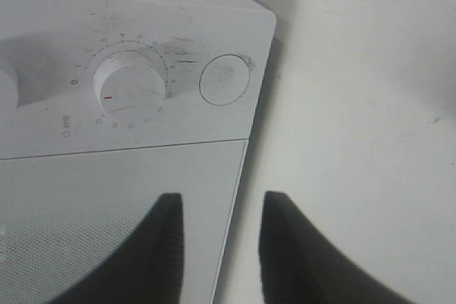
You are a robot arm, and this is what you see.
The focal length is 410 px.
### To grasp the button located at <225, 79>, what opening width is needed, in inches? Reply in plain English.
The button located at <225, 79> is approximately 1.3 in in width.

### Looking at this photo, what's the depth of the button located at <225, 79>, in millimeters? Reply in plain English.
The z-distance from the camera to the button located at <225, 79> is 265 mm.

